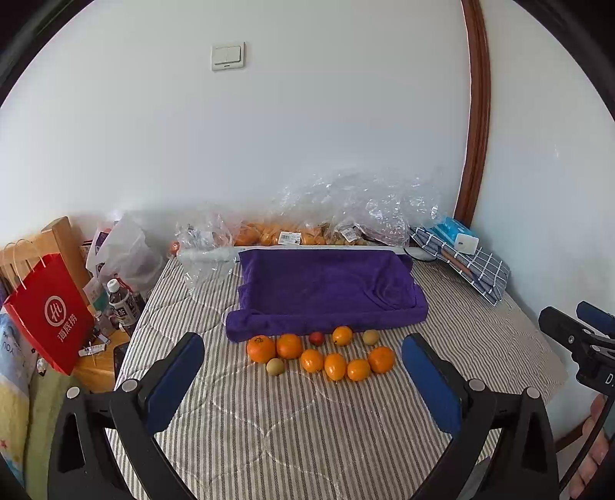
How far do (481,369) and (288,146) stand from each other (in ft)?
2.209

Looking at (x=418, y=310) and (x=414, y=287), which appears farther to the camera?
(x=414, y=287)

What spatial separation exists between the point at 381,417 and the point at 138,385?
30.3cm

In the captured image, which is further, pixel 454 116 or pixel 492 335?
pixel 454 116

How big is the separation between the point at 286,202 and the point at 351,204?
0.584ft

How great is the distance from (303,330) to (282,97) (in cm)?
56.0

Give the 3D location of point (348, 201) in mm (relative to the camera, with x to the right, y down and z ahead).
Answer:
(121, -181, 627)

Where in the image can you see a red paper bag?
[50, 312]

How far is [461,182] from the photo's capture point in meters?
0.688

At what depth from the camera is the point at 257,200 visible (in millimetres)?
637

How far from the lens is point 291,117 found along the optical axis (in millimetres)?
528

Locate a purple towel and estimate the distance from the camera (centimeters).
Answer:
(327, 292), 46.8 centimeters

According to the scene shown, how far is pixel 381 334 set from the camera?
1.276ft

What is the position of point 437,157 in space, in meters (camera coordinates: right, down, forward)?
(0.441, -0.364, 0.631)

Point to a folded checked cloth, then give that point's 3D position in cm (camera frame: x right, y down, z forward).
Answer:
(477, 265), at (43.4, -0.3, 47.7)

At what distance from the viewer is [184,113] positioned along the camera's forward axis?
0.471m

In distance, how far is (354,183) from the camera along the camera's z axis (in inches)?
24.76

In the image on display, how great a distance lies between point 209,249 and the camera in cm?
49.5

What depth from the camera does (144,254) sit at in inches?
21.85

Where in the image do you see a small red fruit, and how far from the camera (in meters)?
(316, 339), 0.360 meters
